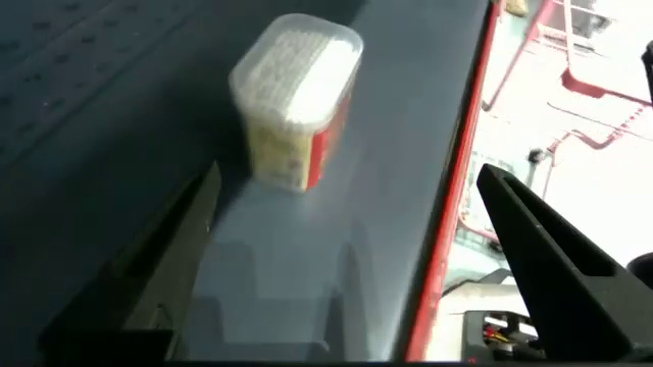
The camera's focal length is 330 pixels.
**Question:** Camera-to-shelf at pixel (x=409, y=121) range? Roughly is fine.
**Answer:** 276 mm

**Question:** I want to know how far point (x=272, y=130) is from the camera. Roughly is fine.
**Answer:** 190 mm

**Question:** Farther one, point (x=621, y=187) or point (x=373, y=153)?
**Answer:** Point (x=621, y=187)

